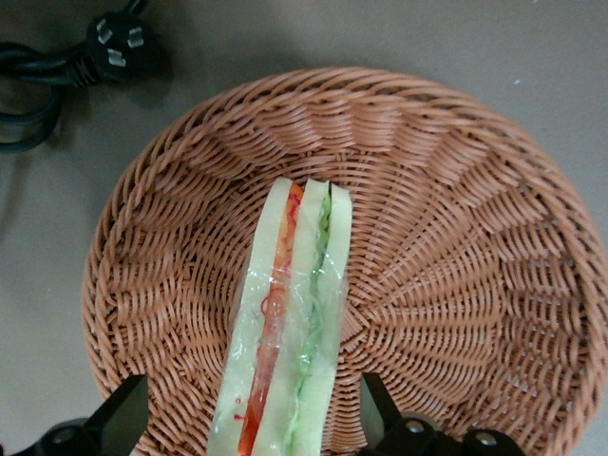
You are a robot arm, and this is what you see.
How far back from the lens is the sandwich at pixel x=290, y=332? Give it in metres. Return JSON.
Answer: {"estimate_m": 0.164}
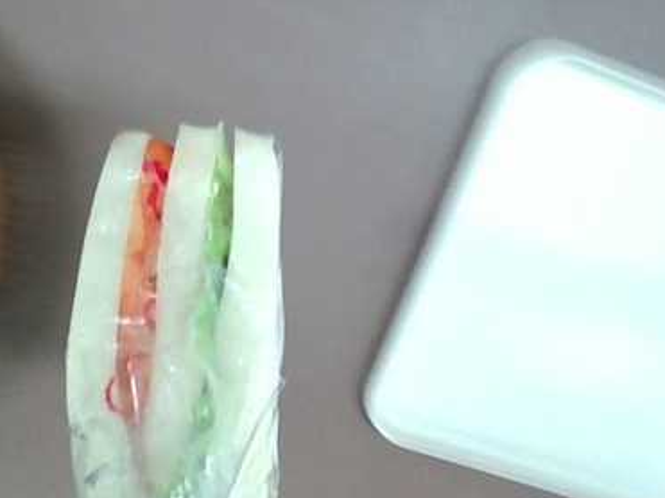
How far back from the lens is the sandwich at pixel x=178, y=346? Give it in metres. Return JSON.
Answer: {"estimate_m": 0.148}
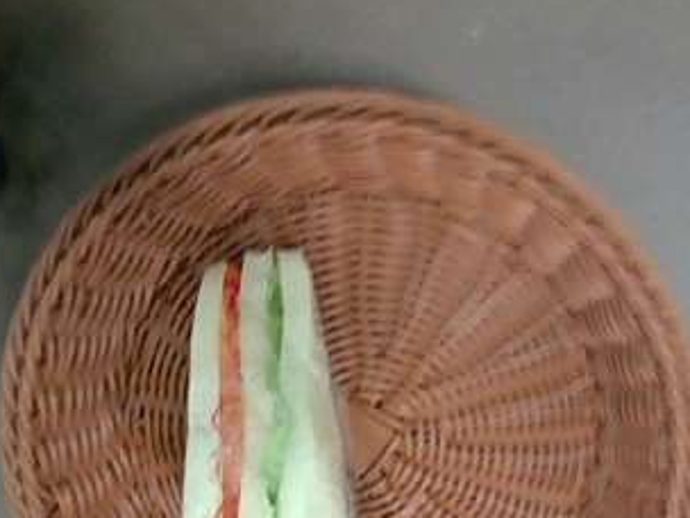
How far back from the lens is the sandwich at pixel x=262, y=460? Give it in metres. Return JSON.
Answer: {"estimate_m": 0.315}
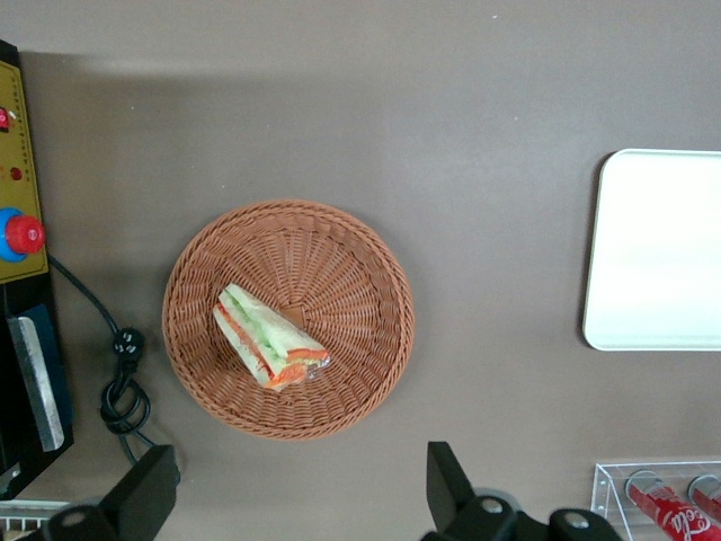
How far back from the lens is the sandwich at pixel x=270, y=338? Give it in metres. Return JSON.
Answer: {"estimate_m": 0.470}
